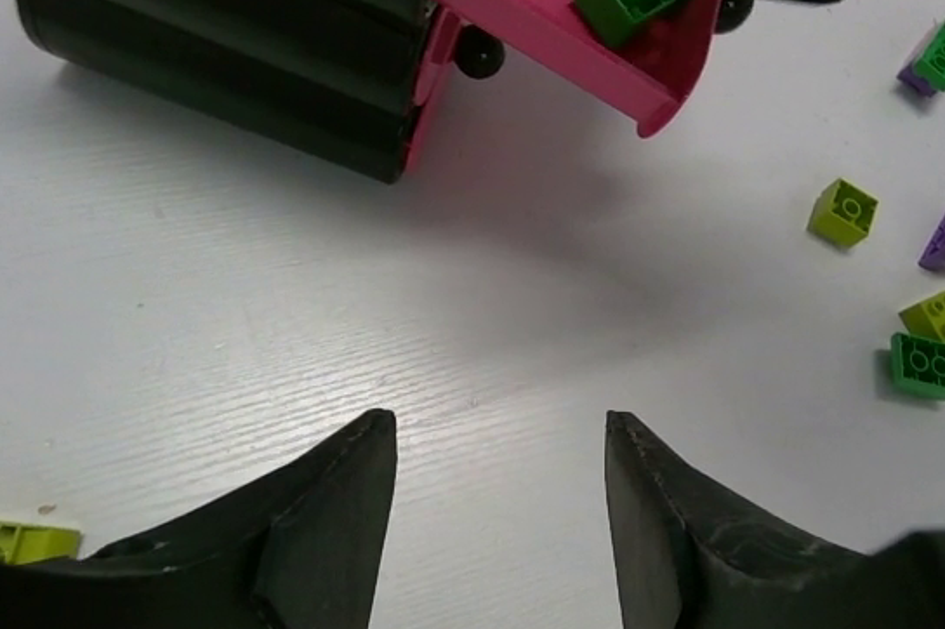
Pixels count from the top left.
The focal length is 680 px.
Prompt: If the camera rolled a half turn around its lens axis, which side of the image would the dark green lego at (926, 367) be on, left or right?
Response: Left

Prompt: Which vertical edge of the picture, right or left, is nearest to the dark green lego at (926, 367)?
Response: Right

